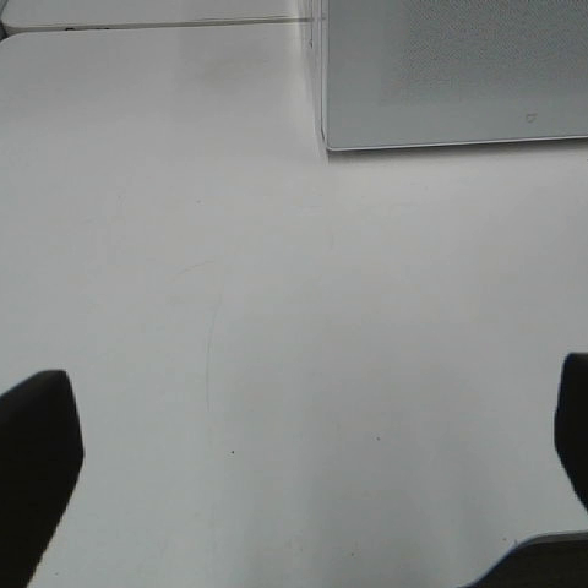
(1) What move do the gripper fingers need, in their own frame, to reach the microwave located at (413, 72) in cm? Format: JSON Count right and up and forward as positive.
Solution: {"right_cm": 8.0, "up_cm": 4.6, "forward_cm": 40.4}
